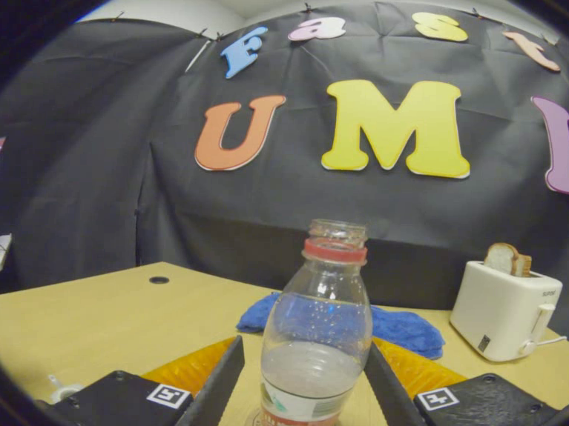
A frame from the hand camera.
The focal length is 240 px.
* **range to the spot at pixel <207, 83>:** 975 mm
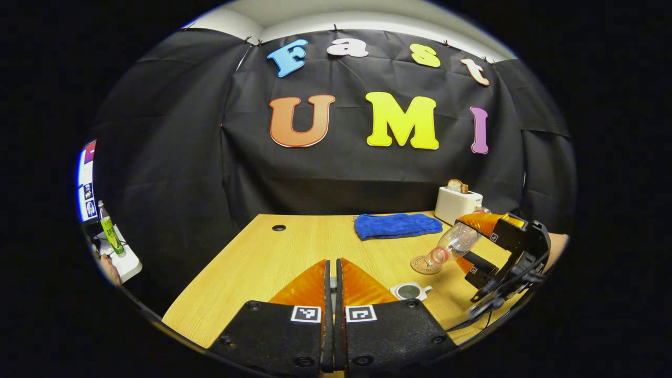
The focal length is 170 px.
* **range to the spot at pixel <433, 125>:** 618 mm
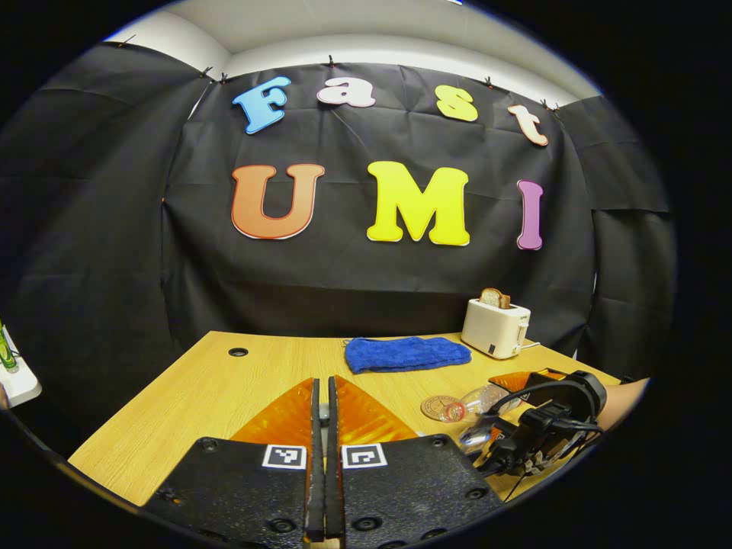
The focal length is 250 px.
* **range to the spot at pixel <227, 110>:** 637 mm
